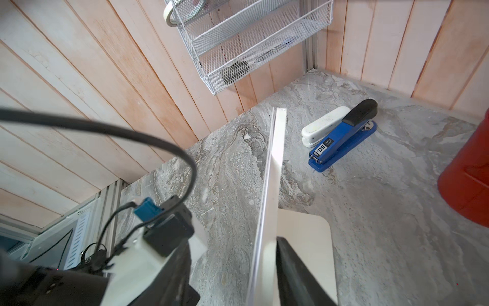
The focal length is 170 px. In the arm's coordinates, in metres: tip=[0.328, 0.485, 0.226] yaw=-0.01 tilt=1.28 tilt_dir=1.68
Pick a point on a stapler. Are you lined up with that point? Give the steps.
Stapler: pixel (341, 137)
Spot straight below the gripper: (289, 301)
Gap right in the picture ≈ 0.144 m
Gap up in the picture ≈ 0.206 m
Picture right, in the arm's axes = (cos(yaw), sin(yaw)) = (cos(-0.01), sin(-0.01)) = (1.000, -0.010)
Picture up, in the arm's axes = (-sin(yaw), cos(yaw)) = (0.010, 1.000)
Move = gap right × picture right + gap up × picture up = 0.144 × (1.000, -0.010) + 0.206 × (0.010, 1.000) = (0.146, 0.205) m
Target = tip + move = (0.328, 0.485) + (0.146, 0.205) = (0.474, 0.690) m
Distance to move = √(0.146² + 0.205²) = 0.252 m
Lined up (within 0.02 m)? 0.252 ≥ 0.02, so no
